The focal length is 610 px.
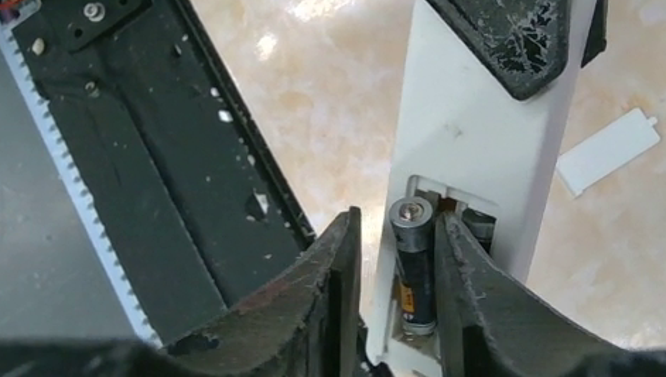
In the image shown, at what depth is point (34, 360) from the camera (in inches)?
1.45

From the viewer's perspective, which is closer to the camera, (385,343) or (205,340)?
(205,340)

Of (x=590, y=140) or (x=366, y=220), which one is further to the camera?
(x=366, y=220)

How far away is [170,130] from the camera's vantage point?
42.8cm

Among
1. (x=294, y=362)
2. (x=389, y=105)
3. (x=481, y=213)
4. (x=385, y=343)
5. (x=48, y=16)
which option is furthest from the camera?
(x=48, y=16)

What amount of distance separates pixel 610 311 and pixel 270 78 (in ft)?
0.84

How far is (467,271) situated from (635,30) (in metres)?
0.30

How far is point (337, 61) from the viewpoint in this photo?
0.40 meters

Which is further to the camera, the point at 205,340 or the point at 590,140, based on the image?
the point at 590,140

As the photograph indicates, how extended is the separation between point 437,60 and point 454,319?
54mm

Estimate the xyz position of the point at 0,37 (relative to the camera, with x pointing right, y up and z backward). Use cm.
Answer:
(-24.0, 11.1, -47.1)

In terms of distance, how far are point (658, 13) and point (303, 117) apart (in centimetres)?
22.8

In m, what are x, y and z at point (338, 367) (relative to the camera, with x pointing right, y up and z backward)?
(0.001, -0.032, -0.115)

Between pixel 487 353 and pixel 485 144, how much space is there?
64mm

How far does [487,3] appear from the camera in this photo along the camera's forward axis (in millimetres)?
111

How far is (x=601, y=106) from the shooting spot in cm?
34.3

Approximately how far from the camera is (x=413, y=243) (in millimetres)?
145

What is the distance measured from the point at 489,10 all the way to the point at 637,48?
0.900ft

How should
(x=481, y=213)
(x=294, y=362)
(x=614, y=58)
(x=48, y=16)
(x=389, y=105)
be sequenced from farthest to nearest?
1. (x=48, y=16)
2. (x=389, y=105)
3. (x=614, y=58)
4. (x=481, y=213)
5. (x=294, y=362)

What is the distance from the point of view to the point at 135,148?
1.418 ft

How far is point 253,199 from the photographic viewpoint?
0.41 metres

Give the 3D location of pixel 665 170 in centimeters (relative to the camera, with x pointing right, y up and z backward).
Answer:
(19.2, 1.0, -33.1)

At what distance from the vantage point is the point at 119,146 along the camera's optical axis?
1.429ft
